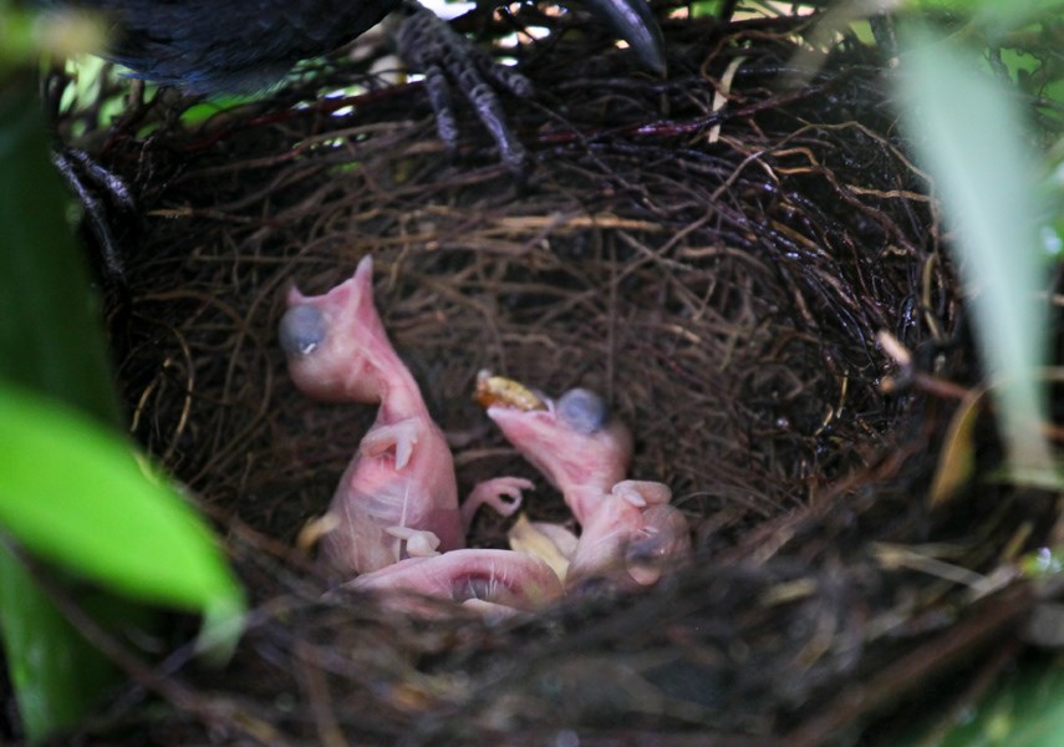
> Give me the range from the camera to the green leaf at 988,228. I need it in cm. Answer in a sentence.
The depth of the green leaf at 988,228 is 20.8 centimetres.
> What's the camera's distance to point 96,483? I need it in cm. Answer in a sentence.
The range from the camera to point 96,483 is 21.0 centimetres.
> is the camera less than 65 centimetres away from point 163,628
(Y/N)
Y
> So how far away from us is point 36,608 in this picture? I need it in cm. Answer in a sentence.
Measured from the camera, point 36,608 is 25.8 centimetres away.
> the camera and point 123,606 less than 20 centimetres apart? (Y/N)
N
